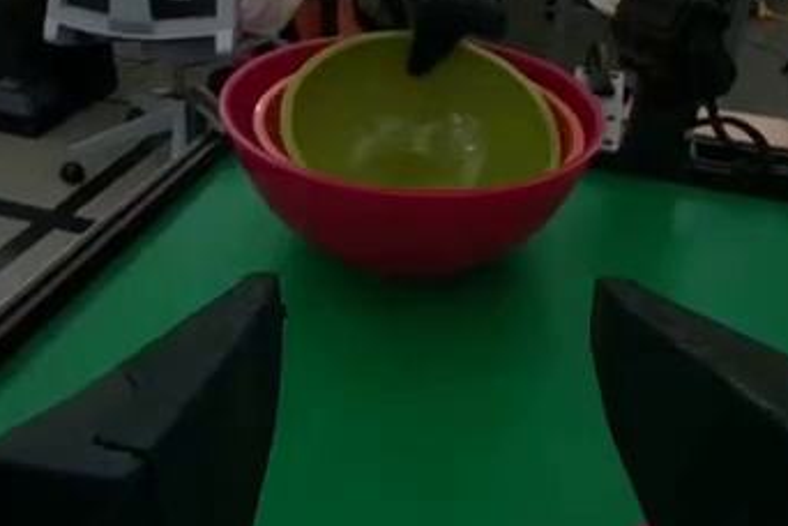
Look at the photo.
What is the distance between the camera and the red bowl at pixel (392,231) (inches)?
17.3
